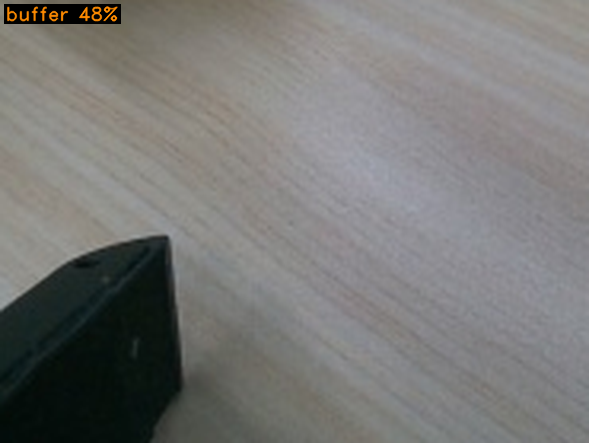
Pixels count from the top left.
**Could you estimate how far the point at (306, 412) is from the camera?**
10 cm

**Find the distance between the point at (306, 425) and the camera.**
10 cm

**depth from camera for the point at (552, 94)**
11 cm

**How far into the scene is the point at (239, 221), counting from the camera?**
11 cm

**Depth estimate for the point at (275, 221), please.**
11 cm

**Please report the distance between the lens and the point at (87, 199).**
12 cm

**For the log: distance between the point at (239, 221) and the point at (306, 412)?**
3 cm

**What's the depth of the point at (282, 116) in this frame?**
12 cm

